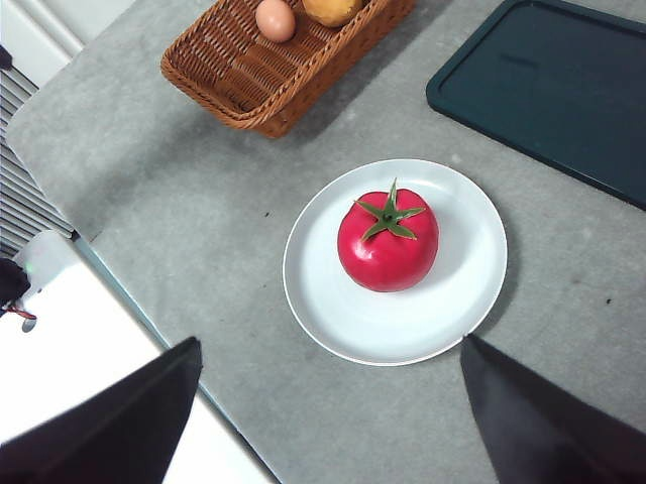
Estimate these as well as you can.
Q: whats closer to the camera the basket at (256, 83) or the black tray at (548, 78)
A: the black tray
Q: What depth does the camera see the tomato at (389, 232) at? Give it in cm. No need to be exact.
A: around 33 centimeters
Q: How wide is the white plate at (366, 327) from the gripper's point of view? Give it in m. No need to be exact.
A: around 0.18 meters
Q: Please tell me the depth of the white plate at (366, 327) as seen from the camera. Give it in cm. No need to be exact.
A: around 37 centimeters
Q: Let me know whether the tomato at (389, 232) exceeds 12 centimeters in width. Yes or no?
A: no
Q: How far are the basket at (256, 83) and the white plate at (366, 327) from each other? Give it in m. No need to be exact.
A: around 0.33 meters
